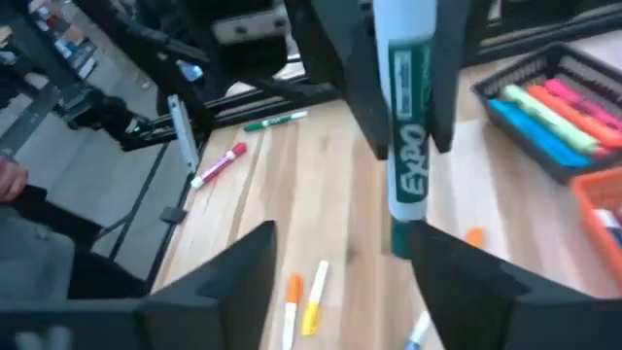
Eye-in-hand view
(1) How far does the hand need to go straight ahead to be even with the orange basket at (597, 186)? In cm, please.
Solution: Looks like 16.0 centimetres.
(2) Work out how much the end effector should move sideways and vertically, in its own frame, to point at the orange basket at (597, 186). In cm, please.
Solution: Go 24.2 centimetres to the right and 5.0 centimetres down.
